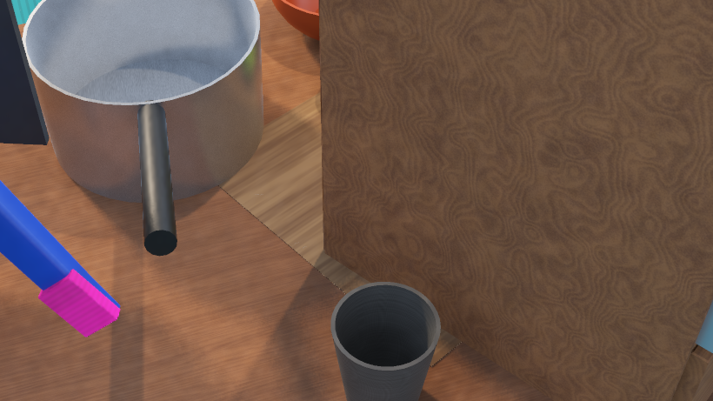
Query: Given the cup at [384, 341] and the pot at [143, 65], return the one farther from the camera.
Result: The pot is deeper.
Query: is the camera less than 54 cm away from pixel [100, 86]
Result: No
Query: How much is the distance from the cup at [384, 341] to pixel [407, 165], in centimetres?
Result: Straight line: 13.5 cm.
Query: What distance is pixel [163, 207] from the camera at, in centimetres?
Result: Approximately 71.9 cm.
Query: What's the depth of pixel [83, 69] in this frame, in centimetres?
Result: I'd estimate 100.0 cm.
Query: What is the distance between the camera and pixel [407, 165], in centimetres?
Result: 73.2 cm from the camera.
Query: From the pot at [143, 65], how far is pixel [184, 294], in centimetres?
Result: About 28.9 cm, straight-line.
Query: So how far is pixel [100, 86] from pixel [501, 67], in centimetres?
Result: Roughly 51.5 cm in a straight line.
